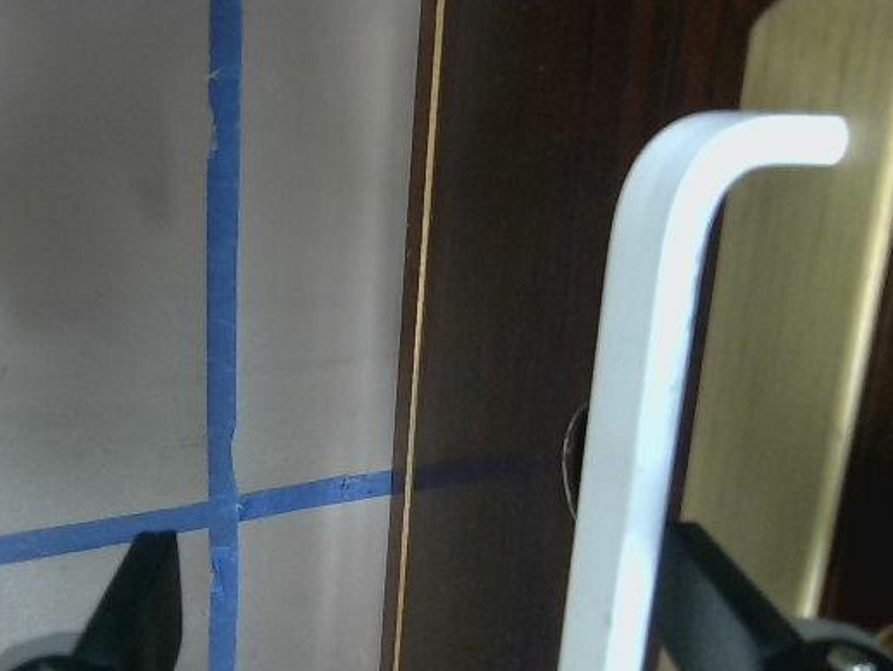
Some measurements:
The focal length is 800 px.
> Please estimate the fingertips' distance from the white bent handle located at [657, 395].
It measures 6.5 centimeters.
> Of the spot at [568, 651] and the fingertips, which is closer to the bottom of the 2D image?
The spot at [568, 651] is nearer the bottom of the 2D image than the fingertips.
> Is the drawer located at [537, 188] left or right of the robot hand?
My answer: right.
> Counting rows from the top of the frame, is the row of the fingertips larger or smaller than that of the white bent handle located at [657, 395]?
The row number is larger for the fingertips.
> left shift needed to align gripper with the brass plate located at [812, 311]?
no
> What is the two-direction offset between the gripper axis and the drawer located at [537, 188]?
It's 3.5 centimeters to the right and 7.0 centimeters up.
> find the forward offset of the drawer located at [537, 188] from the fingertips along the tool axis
That'd be 5.5 centimeters.
